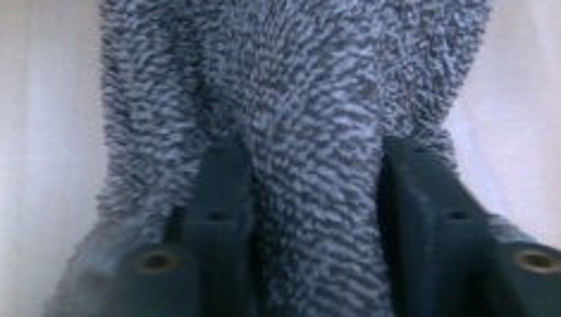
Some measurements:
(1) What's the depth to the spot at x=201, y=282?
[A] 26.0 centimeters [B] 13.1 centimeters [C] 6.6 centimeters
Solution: [C] 6.6 centimeters
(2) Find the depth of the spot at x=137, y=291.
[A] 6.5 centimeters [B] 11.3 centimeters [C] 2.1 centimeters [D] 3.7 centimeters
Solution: [A] 6.5 centimeters
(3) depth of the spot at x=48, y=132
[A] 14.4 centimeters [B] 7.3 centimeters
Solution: [A] 14.4 centimeters
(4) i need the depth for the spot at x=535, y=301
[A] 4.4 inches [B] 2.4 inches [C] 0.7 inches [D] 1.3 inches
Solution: [B] 2.4 inches
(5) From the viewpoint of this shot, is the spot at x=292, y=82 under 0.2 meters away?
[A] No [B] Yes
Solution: [B] Yes
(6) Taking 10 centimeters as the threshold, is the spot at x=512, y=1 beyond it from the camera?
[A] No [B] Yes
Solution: [B] Yes
